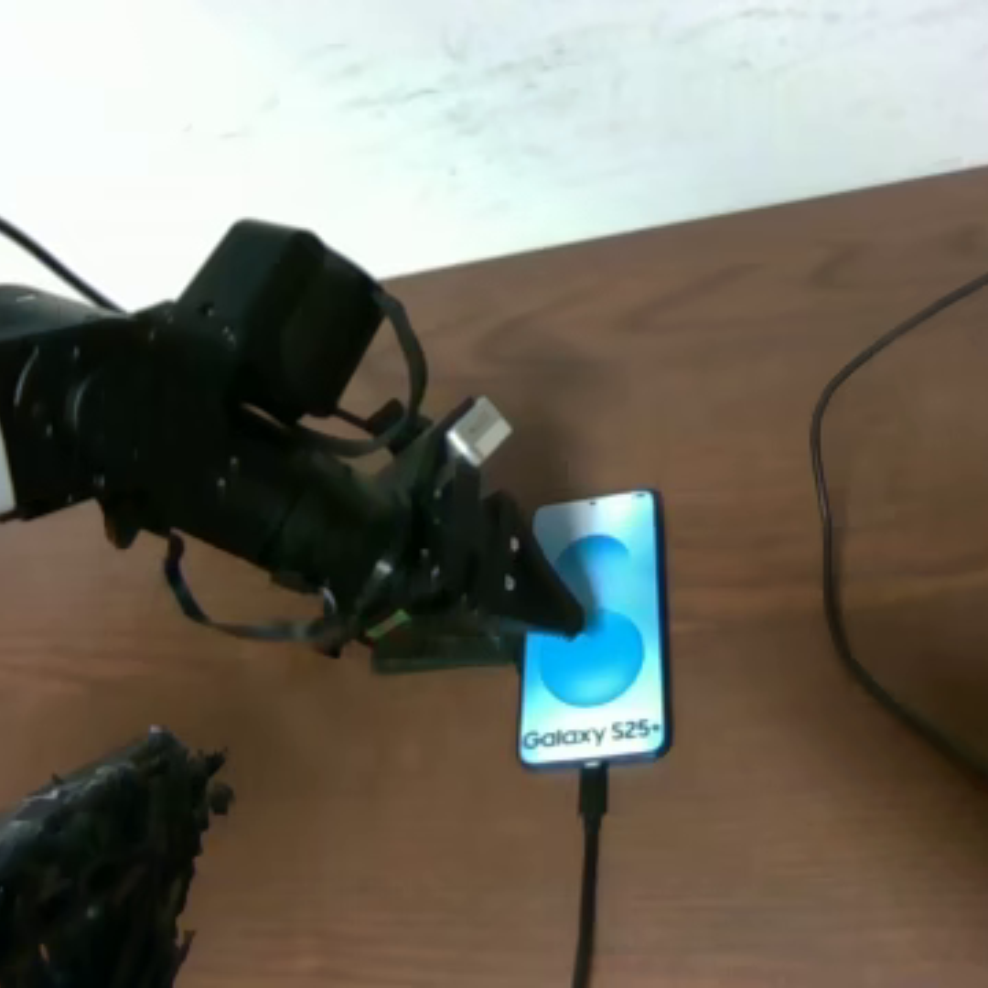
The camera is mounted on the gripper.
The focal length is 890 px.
Would the phone @ (596, 717) remain out ahead of the end effector after it moves 510 mm forward? no
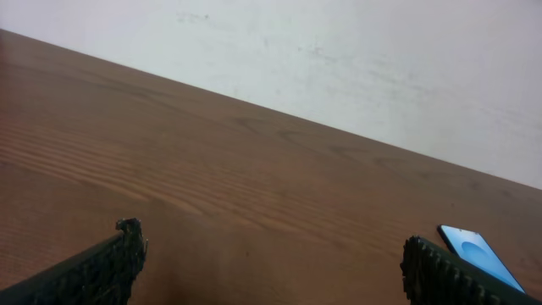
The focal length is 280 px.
Would the phone @ (467, 245) remain out ahead of the end effector after it moves 500 mm forward? no
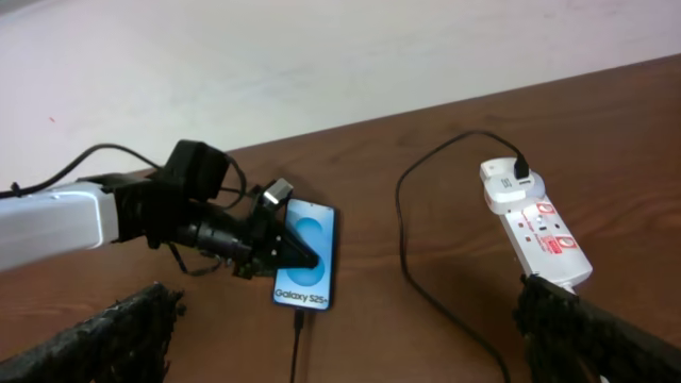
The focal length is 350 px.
Would the white adapter @ (551, 256) remain out ahead of the end effector after it moves 200 mm forward? yes
